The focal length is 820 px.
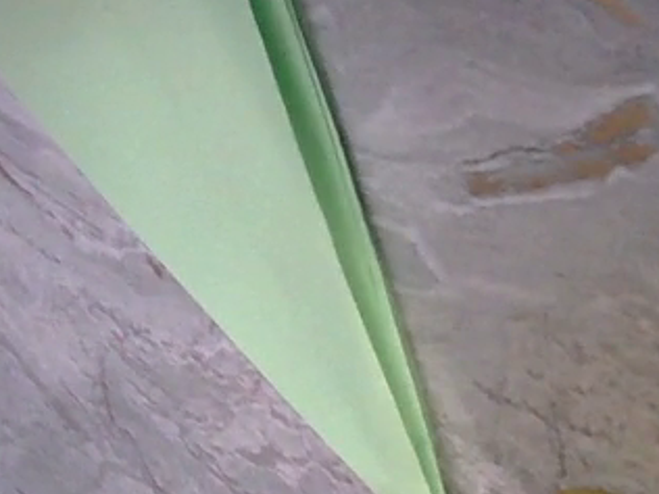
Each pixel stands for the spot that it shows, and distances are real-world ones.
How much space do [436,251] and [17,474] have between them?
0.650 ft

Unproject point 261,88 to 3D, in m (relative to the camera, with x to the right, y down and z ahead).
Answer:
(-0.009, -0.020, 0.106)

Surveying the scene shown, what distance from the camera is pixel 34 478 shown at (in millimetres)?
239

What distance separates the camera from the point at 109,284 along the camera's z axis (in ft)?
0.525

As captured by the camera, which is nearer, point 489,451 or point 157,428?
point 489,451

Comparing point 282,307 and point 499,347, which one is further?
point 282,307

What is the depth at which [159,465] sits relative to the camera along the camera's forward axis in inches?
6.75

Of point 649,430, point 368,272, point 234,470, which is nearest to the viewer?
point 649,430

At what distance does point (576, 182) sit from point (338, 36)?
3.3 cm

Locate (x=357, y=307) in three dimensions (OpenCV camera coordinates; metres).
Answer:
(0.004, 0.008, 0.107)

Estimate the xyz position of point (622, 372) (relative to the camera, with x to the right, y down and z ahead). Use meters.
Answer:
(0.030, 0.013, 0.080)

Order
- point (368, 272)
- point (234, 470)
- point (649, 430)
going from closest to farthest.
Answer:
1. point (649, 430)
2. point (368, 272)
3. point (234, 470)

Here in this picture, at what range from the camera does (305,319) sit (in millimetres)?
117

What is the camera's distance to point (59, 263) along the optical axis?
0.570ft

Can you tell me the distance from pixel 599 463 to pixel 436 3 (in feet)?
0.170

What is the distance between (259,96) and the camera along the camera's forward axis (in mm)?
107

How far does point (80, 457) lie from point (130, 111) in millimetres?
106

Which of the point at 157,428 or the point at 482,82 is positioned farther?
the point at 157,428

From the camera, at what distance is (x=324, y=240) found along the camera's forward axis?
107 mm

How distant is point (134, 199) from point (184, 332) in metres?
0.024

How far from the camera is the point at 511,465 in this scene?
0.096 metres

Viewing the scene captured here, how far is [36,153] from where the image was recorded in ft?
0.536
